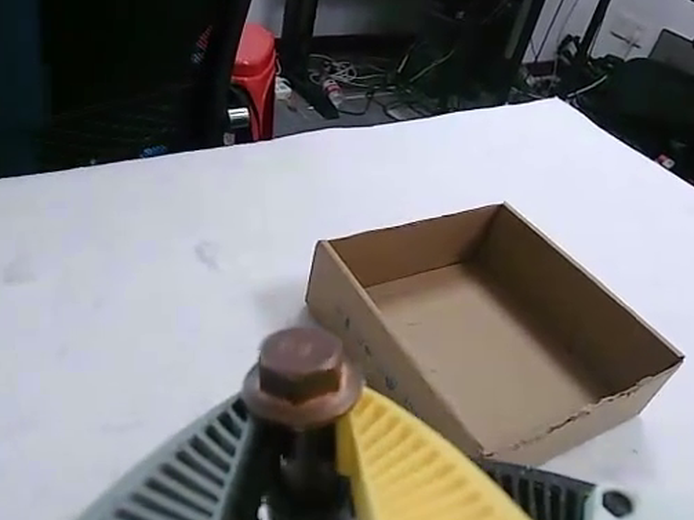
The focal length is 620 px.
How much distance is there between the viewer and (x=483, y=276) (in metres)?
0.448

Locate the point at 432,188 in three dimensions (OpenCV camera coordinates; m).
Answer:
(0.074, -0.062, 0.543)

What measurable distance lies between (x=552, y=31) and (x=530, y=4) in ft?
1.984

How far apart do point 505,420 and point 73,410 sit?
230 mm

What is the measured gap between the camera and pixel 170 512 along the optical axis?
88mm

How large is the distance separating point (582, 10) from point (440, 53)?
72.1 cm

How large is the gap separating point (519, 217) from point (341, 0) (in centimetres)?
259.6

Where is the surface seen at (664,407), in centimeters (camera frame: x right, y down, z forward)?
(19.3, 9.0, 38.6)

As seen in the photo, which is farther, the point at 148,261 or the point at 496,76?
the point at 496,76

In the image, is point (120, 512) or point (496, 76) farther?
point (496, 76)

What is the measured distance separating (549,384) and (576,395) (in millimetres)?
16

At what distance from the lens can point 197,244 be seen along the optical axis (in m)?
0.427

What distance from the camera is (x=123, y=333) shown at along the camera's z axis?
354mm

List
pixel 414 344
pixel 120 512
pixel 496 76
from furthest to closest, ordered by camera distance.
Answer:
1. pixel 496 76
2. pixel 414 344
3. pixel 120 512

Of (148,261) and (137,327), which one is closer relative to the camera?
(137,327)

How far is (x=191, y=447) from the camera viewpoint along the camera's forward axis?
0.101m

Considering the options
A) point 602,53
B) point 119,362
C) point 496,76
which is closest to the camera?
point 119,362

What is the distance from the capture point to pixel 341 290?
353 millimetres

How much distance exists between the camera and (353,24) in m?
2.859

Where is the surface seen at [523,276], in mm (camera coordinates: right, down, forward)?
(121, 11, 431)

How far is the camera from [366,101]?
2.617 metres

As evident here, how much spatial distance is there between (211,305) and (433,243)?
0.501 feet

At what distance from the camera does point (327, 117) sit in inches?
96.45
